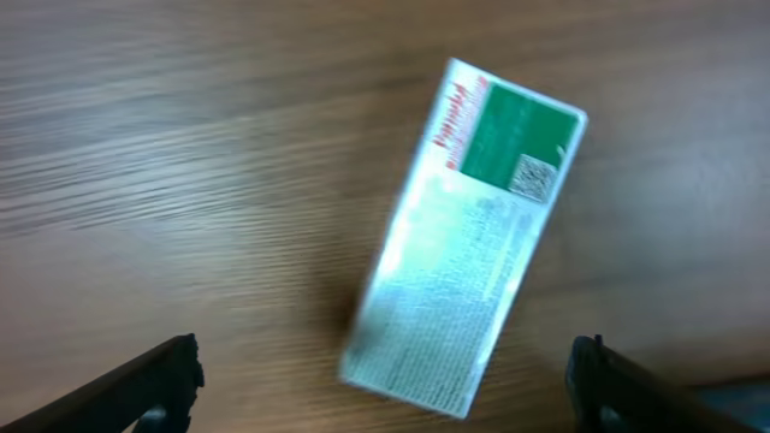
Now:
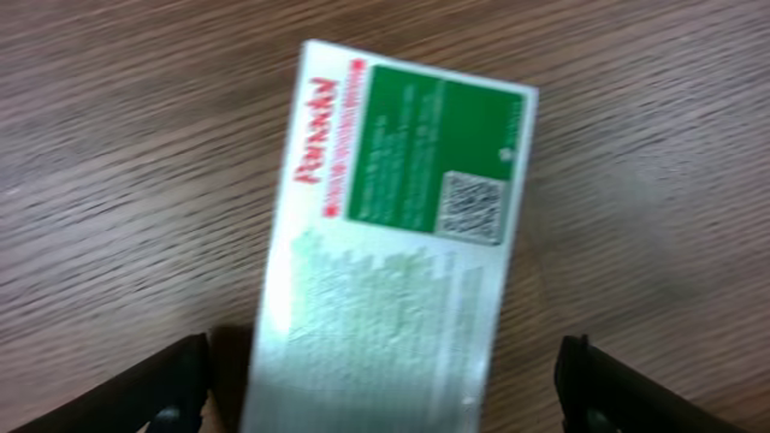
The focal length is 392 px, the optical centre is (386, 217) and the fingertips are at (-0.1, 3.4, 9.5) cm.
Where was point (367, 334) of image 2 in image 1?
[457, 241]
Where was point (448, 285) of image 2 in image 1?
[509, 222]
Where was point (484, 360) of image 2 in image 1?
[520, 272]
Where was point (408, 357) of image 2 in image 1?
[478, 260]
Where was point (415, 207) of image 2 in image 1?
[499, 172]
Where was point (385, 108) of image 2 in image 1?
[493, 110]
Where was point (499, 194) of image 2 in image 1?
[550, 173]
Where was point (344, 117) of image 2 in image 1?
[468, 110]
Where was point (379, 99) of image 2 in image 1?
[491, 104]
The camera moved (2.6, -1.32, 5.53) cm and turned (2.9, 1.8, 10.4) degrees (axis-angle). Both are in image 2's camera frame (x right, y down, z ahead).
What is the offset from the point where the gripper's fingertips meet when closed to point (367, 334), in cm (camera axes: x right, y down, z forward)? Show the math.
Match in image 1: (457, 241)
Lens distortion: small
Without the rotation = (457, 241) rotated by (-2.9, -1.8, -10.4) degrees = (450, 249)
Parallax in y = 249 - 334 = -85 px
Pixels from centre = 249 - 217 = 32 px
Depth = (focal length × move down - pixels from centre × move ahead) / parallax = (392 × (-1.32) - 32 × 5.53) / (-85) = (-517.44 - 176.96) / (-85) = -694.4 / (-85) = 8.2 cm
Right of the camera = (x - centre x) × depth / focal length = (367 - 386) × 8.2 / 392 = -0.4 cm
Down from the camera = (y - centre y) × depth / focal length = (334 - 217) × 8.2 / 392 = 2.4 cm
From the fingertips = (right, down, depth) - fingertips = (-0.4, 2.4, 8.2) - (-0.1, 3.4, 9.5) = (-0.3, -1.0, -1.3) cm
Between the fingers? maybe
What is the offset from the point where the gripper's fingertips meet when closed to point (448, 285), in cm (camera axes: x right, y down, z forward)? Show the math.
Match in image 1: (509, 222)
Lens distortion: small
Without the rotation = (509, 222) rotated by (-2.9, -1.8, -10.4) degrees = (496, 221)
Parallax in y = 221 - 285 = -64 px
Pixels from centre = 221 - 217 = 4 px
Depth = (focal length × move down - pixels from centre × move ahead) / parallax = (392 × (-1.32) - 4 × 5.53) / (-64) = (-517.44 - 22.12) / (-64) = -539.56 / (-64) = 8.4 cm
Right of the camera = (x - centre x) × depth / focal length = (448 - 386) × 8.4 / 392 = 1.3 cm
Down from the camera = (y - centre y) × depth / focal length = (285 - 217) × 8.4 / 392 = 1.5 cm
From the fingertips = (right, down, depth) - fingertips = (1.3, 1.5, 8.4) - (-0.1, 3.4, 9.5) = (1.4, -1.9, -1.1) cm
Between the fingers? no
